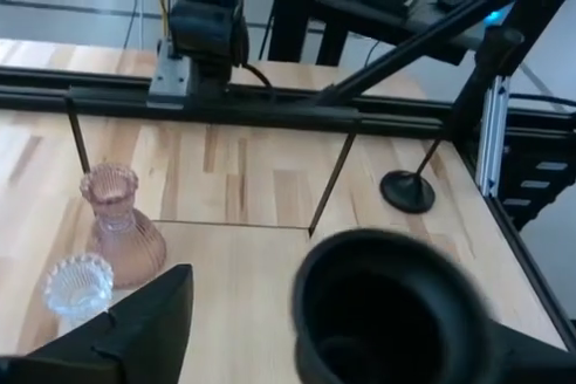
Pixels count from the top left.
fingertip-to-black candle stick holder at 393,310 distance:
1.3 inches
